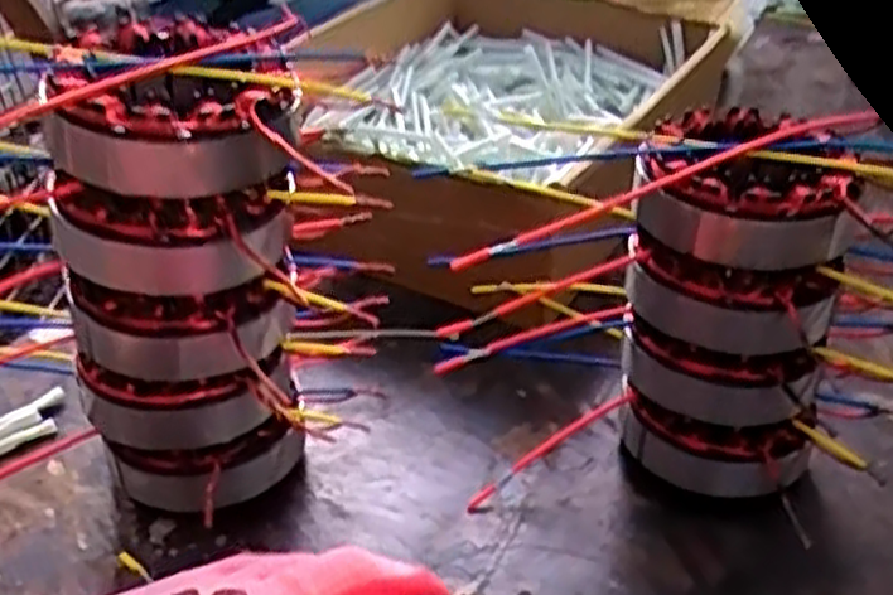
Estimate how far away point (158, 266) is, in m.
0.353
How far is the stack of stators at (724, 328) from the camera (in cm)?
42.3
